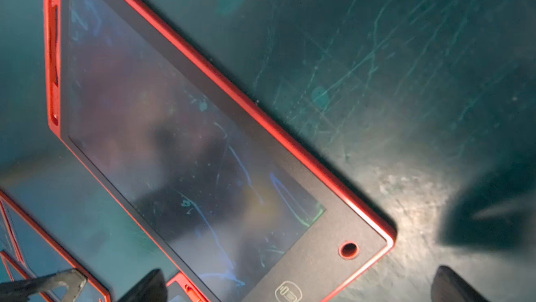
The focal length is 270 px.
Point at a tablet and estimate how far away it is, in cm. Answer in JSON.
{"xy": [266, 231], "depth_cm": 14.5}
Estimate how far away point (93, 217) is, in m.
0.243
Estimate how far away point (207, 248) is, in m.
0.176
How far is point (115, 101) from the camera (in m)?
0.167
